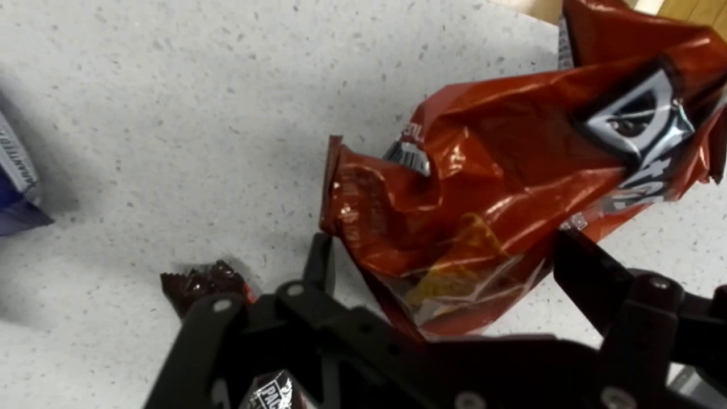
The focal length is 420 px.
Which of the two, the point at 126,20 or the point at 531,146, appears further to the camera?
the point at 126,20

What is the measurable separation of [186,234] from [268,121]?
0.226 ft

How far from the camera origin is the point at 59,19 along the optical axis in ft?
0.534

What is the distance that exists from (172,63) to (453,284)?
0.452ft

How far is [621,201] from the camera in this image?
0.450ft

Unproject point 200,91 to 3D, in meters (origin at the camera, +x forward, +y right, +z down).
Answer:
(0.171, -0.068, -0.046)

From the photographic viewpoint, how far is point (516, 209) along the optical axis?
0.426 ft

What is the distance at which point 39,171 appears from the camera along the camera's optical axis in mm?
185

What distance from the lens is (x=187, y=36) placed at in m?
0.163

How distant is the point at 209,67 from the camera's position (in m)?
0.167

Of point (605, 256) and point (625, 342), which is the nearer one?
point (625, 342)

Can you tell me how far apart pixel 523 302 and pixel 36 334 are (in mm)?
251

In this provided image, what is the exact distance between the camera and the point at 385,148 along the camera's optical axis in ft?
0.580

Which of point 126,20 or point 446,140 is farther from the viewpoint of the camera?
point 126,20

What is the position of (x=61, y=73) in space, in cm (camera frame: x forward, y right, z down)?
(17.0, -12.5, -5.4)

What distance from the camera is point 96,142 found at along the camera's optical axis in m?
0.180

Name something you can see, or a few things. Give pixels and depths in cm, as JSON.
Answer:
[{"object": "crumpled red chip bag", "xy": [499, 170], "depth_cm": 12.9}]

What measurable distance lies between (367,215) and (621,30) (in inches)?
3.62
